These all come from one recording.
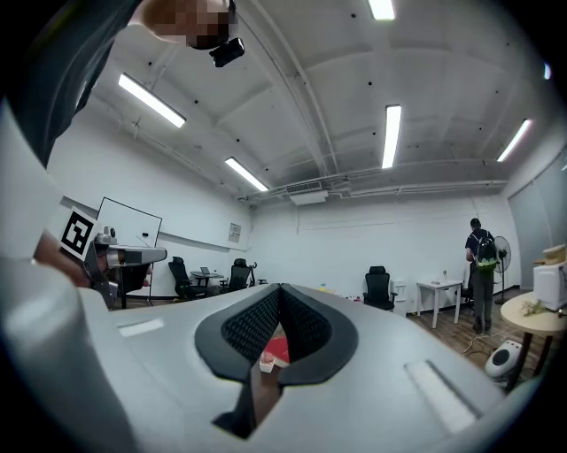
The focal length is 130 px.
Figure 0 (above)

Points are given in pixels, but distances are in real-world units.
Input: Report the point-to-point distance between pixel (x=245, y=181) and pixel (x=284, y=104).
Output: 2.44 m
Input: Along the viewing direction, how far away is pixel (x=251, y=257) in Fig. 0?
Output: 4.34 m
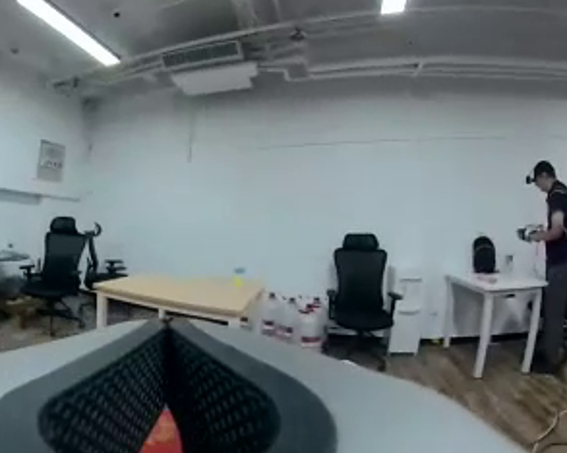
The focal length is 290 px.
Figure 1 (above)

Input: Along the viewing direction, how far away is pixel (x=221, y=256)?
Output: 3.49 m
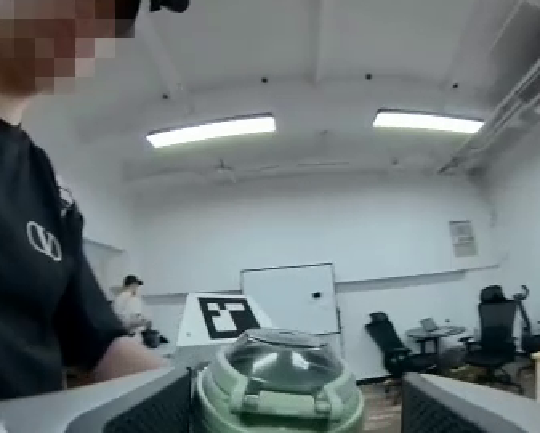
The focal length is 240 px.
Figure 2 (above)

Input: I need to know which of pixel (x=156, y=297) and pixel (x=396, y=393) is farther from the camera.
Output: pixel (x=156, y=297)
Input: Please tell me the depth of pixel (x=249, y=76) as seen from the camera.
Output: 2.43 m
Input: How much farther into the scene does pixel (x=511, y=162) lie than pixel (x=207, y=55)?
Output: 0.41 m
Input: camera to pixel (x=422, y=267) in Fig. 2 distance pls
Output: 3.02 m
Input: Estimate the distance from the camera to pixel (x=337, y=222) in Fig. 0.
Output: 3.39 m
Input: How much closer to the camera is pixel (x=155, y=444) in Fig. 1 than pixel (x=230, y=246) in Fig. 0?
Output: 3.48 m
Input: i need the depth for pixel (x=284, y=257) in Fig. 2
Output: 3.32 m
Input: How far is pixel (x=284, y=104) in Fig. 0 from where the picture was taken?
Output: 1.71 m
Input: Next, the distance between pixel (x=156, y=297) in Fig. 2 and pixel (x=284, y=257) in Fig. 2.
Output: 2.05 m
